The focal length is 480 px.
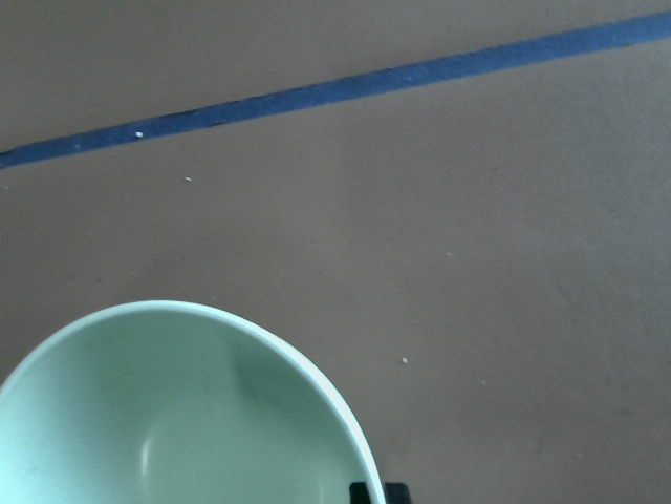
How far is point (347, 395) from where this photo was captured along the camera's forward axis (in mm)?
198

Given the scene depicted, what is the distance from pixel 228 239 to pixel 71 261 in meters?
0.083

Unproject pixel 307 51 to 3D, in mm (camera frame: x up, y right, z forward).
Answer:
(89, -13, 217)

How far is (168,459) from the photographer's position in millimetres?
199

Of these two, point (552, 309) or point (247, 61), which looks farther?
point (247, 61)

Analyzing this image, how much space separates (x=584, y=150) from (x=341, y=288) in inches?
4.29

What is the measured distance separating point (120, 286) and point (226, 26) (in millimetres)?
132

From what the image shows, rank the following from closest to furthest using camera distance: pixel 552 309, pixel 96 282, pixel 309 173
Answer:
1. pixel 552 309
2. pixel 309 173
3. pixel 96 282

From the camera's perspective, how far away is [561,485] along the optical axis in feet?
0.578

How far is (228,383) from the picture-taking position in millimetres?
194

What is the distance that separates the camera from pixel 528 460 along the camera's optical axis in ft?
0.589

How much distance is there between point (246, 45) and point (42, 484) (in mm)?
199

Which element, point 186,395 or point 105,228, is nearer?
point 186,395

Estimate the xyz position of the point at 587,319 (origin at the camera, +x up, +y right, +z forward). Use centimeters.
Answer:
(-2.6, 9.3, 17.9)

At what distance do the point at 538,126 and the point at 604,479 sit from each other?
13.3 cm

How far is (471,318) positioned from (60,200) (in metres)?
0.204

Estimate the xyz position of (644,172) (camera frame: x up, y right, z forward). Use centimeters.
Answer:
(2.9, 11.4, 18.0)

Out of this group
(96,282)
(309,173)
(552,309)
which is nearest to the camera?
(552,309)

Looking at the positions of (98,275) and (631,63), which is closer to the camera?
(631,63)

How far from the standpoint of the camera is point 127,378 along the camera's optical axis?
0.618ft

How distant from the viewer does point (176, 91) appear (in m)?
0.231

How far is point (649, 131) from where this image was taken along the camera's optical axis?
7.11 inches

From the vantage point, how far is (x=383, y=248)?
0.200 meters
